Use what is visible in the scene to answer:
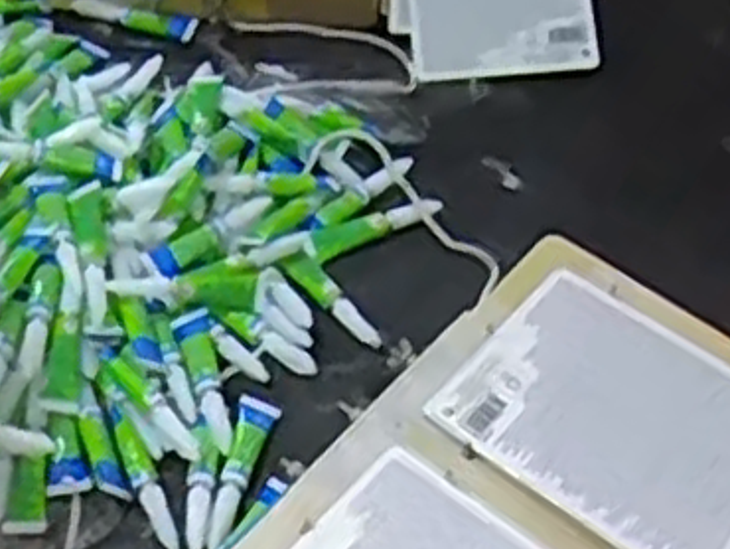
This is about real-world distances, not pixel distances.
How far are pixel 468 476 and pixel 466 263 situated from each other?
0.556ft

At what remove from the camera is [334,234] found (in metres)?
0.688

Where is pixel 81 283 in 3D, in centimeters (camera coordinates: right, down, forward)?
(-14.4, 0.5, 62.9)

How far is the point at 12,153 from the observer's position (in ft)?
2.184

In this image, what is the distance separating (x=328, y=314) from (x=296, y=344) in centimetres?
2.8

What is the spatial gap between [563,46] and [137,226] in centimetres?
30.1

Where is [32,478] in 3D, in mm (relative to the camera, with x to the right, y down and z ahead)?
(-157, 97, 589)

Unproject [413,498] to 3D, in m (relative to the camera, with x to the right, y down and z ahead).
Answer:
(0.021, 0.099, 0.556)

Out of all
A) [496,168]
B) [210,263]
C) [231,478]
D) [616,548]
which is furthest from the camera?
[496,168]

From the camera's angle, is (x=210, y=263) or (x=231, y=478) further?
(x=210, y=263)

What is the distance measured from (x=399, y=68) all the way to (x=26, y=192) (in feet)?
0.841

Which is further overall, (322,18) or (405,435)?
(322,18)

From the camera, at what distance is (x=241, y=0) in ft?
2.604

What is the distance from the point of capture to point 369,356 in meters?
0.649

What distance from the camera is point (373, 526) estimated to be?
0.547m

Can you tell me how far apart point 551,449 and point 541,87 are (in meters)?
0.287

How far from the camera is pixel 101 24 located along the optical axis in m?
0.808

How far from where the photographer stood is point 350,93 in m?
0.749

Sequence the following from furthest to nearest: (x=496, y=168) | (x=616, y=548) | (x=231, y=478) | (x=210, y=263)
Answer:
(x=496, y=168) > (x=210, y=263) > (x=231, y=478) > (x=616, y=548)

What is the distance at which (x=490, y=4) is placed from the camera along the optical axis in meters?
0.797

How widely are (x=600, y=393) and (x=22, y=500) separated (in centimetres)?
27.7

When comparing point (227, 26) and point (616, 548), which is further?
point (227, 26)

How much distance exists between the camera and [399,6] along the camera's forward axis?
0.797m
